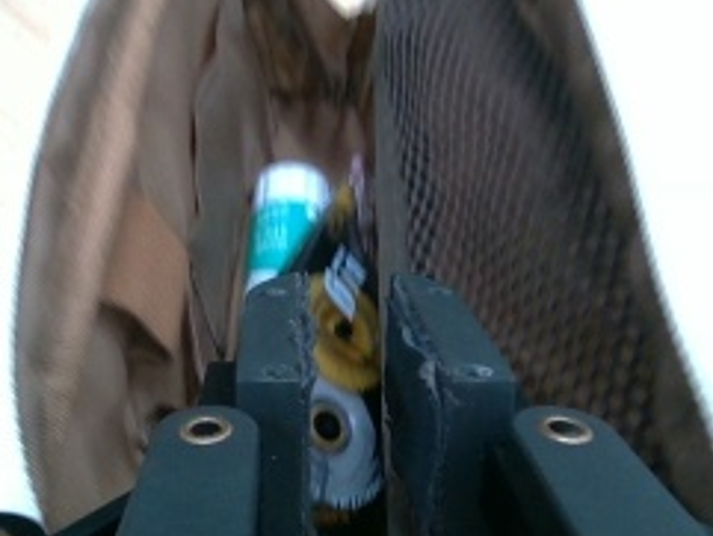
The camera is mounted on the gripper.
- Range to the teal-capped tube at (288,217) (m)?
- 0.190 m.
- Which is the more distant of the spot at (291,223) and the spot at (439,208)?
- The spot at (291,223).
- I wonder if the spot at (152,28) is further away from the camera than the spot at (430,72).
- No.
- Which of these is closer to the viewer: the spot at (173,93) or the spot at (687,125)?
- The spot at (173,93).
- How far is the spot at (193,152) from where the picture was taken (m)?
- 0.153 m.
